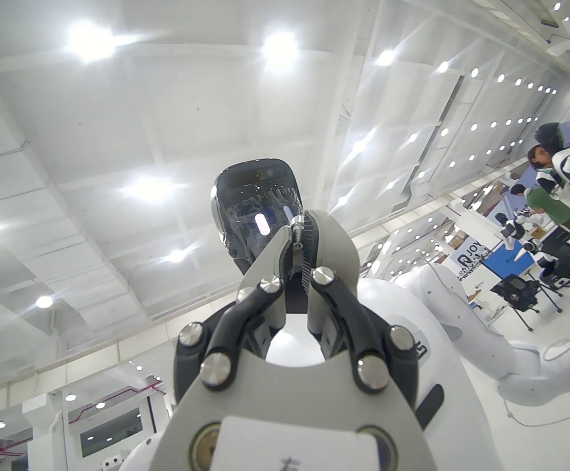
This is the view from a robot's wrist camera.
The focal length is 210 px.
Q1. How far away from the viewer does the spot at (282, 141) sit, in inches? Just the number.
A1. 133.5

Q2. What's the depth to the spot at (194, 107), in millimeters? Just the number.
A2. 2623

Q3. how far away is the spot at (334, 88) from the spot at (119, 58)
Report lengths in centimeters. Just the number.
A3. 274.7

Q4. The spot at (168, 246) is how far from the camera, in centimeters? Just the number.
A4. 346.1

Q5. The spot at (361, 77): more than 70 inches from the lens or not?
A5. yep

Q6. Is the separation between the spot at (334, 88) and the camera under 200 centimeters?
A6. nope

